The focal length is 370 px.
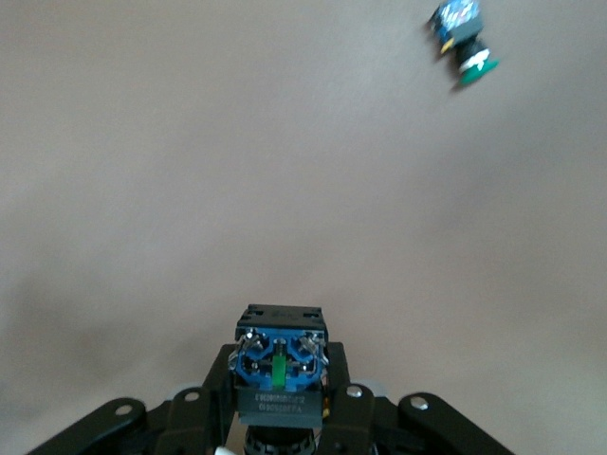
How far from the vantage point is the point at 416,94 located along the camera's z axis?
0.388m

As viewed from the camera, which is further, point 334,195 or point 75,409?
point 75,409

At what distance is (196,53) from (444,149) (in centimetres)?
28.2

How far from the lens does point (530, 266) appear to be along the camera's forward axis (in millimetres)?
420

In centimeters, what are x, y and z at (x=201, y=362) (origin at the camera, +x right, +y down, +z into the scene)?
(-12.5, 16.0, 43.9)

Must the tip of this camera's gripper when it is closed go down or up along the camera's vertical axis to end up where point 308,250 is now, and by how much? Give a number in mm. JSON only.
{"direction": "up", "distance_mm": 35}

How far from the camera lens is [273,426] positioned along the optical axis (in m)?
0.139

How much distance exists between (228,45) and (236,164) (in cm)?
12.2

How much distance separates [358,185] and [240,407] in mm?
304

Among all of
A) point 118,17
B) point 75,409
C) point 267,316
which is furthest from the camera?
point 75,409

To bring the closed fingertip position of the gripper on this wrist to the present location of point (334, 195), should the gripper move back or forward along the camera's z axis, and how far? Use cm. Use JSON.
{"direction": "forward", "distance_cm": 24.2}

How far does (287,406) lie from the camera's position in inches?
5.22

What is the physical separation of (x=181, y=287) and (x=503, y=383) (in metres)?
0.405

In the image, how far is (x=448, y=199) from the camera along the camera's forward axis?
40.7 cm

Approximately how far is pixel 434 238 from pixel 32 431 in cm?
54.5

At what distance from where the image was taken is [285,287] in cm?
42.4

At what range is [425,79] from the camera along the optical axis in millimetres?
385

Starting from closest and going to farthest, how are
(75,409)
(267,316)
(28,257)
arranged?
1. (267,316)
2. (28,257)
3. (75,409)

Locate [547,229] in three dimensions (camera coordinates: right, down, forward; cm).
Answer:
(27.5, 0.1, 41.3)

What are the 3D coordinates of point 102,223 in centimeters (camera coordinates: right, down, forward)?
(-22.8, -0.6, 41.1)

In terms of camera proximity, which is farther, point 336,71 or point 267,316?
point 336,71

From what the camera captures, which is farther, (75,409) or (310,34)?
(75,409)

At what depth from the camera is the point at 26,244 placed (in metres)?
0.414

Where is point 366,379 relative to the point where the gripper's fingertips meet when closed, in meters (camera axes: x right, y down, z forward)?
(0.084, 0.123, 0.279)

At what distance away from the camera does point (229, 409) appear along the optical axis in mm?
133

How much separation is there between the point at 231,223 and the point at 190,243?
53mm

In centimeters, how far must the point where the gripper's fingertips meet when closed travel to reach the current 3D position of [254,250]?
25.9
